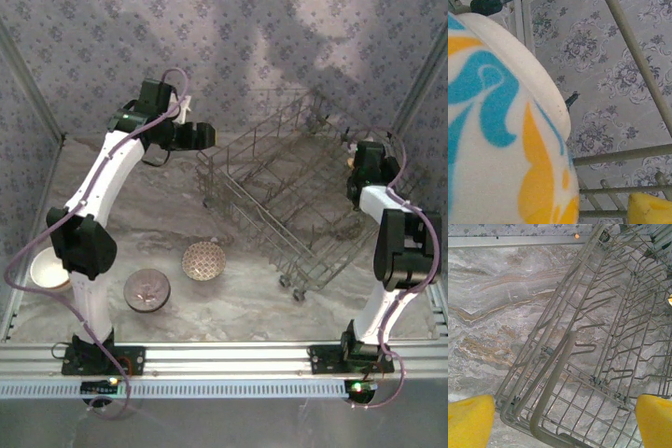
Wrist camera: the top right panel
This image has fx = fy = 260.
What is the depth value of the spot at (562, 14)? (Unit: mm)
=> I'd say 344 millimeters.
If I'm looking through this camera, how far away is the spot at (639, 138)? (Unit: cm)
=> It's 25.9 centimeters away.
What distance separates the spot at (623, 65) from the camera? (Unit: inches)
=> 10.9 inches.
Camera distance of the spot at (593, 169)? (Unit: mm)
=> The spot at (593, 169) sits about 290 millimeters away.
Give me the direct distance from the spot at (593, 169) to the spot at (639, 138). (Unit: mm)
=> approx 64 millimeters
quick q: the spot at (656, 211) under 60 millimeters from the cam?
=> No.
